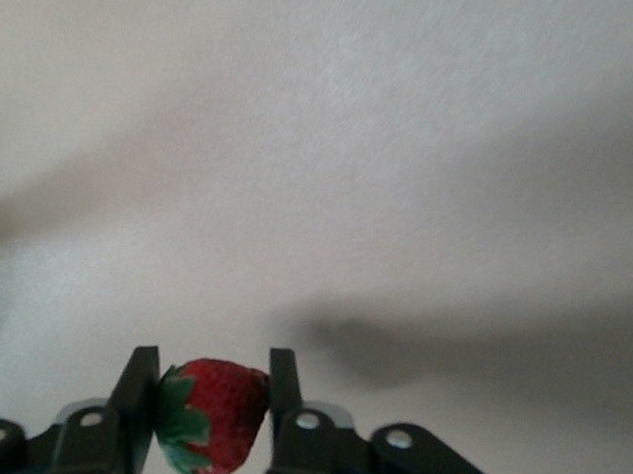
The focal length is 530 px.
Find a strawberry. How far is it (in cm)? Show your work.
Location: (213, 402)
Edge pixels: (157, 405), (256, 434)
Size in the image = √((256 − 157)² + (434 − 405)²) = 103 px
Actual size ≈ 2.8 cm
Depth = focal length × actual size / size in the image = 530 × 2.8 / 103 = 14.4 cm
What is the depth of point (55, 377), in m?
0.286
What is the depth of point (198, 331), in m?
0.230
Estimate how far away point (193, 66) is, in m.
0.212
